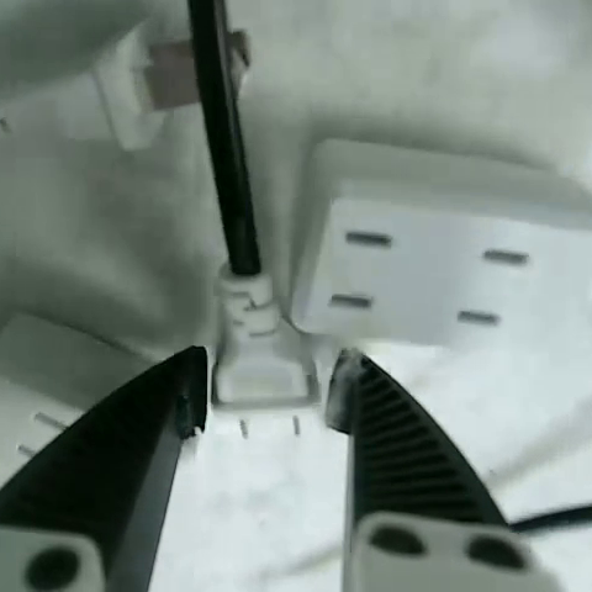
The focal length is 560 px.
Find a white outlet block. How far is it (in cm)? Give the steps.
Pixel: (432, 247)
Opposite edges: (449, 342), (470, 157)
Span in the image = √((470 − 449)² + (342 − 157)²) = 186 px
Actual span ≈ 3.6 cm
Depth = focal length × actual span ÷ span in the image = 560 × 3.6 ÷ 186 = 10.8 cm
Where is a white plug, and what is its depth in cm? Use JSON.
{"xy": [264, 370], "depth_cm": 12.1}
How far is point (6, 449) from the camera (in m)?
0.129
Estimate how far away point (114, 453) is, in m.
0.097
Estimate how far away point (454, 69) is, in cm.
10.3
